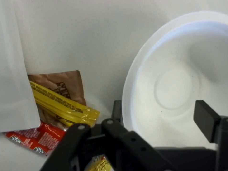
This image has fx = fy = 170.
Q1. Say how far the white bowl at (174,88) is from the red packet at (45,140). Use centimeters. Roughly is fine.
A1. 15 cm

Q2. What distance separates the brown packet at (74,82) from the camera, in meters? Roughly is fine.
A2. 0.17 m

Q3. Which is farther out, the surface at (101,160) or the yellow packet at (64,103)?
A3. The surface at (101,160)

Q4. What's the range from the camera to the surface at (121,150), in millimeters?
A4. 94 mm

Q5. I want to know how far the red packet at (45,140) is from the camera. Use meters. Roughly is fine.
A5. 0.17 m

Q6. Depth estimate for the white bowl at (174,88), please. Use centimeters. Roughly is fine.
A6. 20 cm

